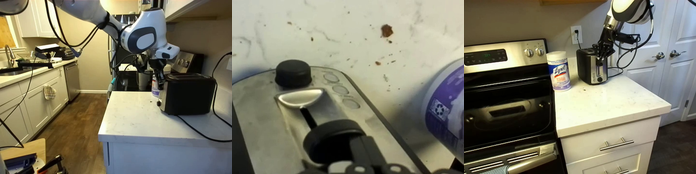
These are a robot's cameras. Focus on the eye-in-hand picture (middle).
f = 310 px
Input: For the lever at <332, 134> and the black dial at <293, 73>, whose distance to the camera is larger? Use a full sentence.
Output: Comparing the black dial at <293, 73> and the lever at <332, 134>, the more distant object is the black dial.
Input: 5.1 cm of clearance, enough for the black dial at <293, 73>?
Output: Yes
